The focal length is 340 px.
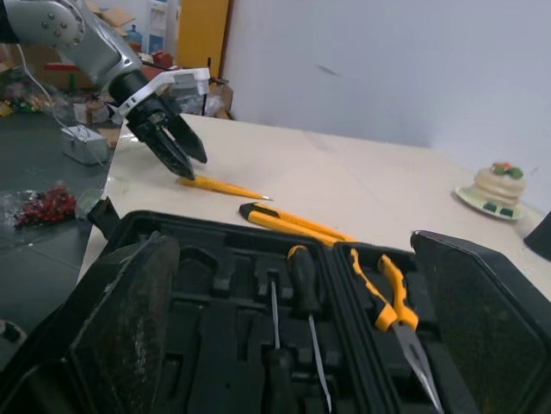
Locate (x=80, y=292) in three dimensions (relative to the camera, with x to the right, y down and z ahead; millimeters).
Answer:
(-35, 15, 61)

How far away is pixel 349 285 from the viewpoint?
0.975 feet

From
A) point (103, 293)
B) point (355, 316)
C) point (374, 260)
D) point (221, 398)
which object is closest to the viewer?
point (103, 293)

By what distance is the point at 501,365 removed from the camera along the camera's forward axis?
64 mm

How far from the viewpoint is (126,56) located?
1.278ft

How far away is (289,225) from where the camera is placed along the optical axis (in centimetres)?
40.3

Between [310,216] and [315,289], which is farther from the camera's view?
[310,216]

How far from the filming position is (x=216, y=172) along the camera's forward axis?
0.499m

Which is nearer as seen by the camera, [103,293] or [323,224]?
[103,293]

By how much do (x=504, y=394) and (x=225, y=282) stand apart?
0.227m

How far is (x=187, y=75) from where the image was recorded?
408 millimetres

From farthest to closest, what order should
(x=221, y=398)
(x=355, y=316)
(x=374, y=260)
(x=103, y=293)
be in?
1. (x=374, y=260)
2. (x=355, y=316)
3. (x=221, y=398)
4. (x=103, y=293)

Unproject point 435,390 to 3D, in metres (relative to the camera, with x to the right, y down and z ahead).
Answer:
(0.108, 0.123, 0.227)

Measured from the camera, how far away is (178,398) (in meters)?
0.193

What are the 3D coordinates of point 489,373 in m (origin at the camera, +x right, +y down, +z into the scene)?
(0.043, 0.033, 0.067)

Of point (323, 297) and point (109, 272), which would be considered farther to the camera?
point (323, 297)

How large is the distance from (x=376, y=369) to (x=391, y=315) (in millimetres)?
62

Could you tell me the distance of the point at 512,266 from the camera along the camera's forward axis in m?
0.069

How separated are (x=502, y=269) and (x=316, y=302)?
21.6 centimetres

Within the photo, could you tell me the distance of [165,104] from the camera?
41.2 centimetres

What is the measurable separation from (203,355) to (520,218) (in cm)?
62.8

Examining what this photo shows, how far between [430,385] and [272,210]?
0.246 metres

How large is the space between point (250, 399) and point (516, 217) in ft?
1.988
